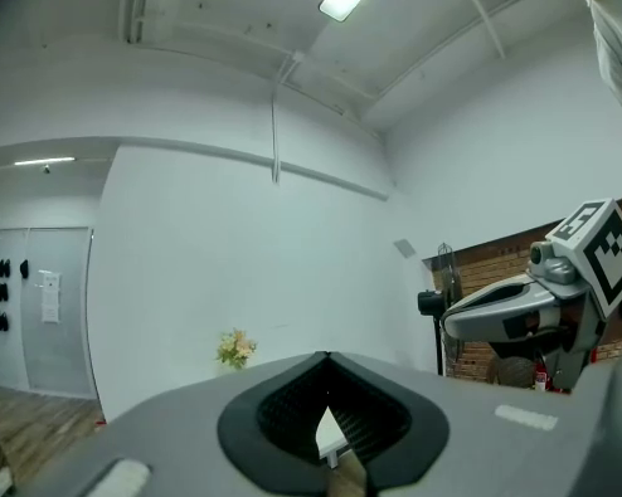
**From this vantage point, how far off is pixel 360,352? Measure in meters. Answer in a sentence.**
As far as I can tell, pixel 360,352 is 1.23 m from the camera.

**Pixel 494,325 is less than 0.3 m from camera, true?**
Yep.

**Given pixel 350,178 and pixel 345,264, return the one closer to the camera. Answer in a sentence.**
For pixel 350,178 versus pixel 345,264, closer to the camera is pixel 345,264.

